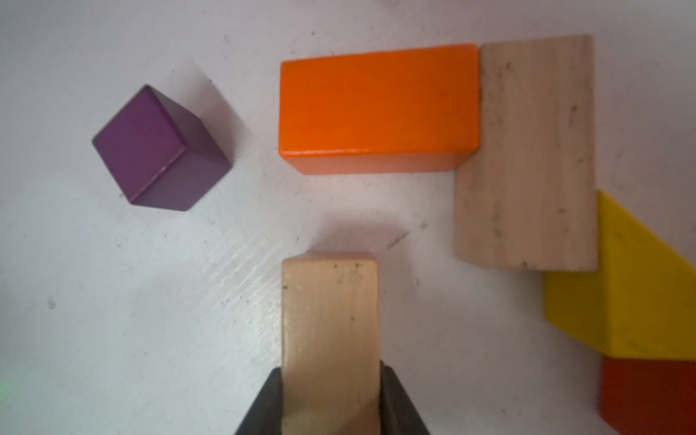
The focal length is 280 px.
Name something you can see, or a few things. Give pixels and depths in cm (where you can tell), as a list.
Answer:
- orange brick (376, 107): 8.6 cm
- red block (680, 416)
- wood block (328, 303): 7.9 cm
- yellow wedge (641, 292): 7.6 cm
- wood brick (528, 155): 8.1 cm

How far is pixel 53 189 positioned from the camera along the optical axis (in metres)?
0.13

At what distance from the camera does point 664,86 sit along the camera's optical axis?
0.345ft

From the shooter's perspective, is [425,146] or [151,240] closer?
[425,146]

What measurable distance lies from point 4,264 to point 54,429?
0.08 metres

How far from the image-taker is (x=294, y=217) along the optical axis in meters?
0.12

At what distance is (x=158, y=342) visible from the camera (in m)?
0.12

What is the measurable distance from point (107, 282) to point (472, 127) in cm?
15.9

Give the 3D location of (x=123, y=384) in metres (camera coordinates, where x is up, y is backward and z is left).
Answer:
(-0.070, -0.120, 0.100)

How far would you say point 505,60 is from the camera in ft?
0.27

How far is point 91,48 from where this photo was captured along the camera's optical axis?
13.0 cm

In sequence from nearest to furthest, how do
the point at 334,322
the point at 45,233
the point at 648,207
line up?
the point at 334,322 → the point at 648,207 → the point at 45,233

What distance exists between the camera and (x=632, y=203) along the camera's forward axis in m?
0.10

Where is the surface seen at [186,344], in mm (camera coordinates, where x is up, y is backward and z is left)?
(-51, -118, 70)

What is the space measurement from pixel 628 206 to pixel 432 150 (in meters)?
0.08

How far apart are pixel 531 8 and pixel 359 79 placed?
7.8cm

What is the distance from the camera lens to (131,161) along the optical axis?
0.10 meters

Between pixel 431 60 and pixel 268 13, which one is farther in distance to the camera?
pixel 268 13
